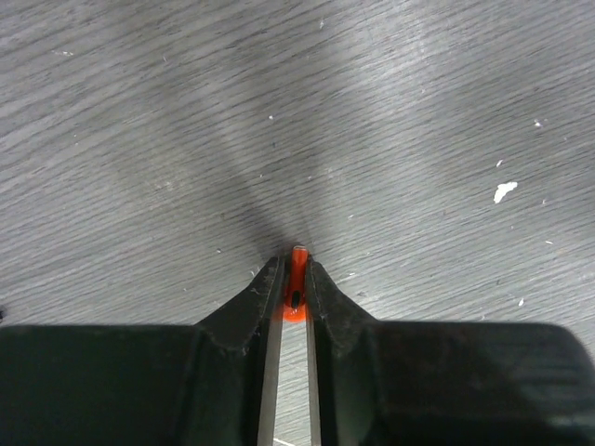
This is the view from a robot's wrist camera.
Prompt: Of the two, the surface at (255, 230) and the surface at (129, 74), which one is farther back?
Response: the surface at (255, 230)

Prompt: How far is the surface at (204, 217) from me, looking through this camera, in mm?
Response: 138 millimetres

Prompt: Estimate how far the surface at (255, 230) lies from the surface at (136, 288) in the physical scene. Report lengths in mm.
Response: 55 millimetres

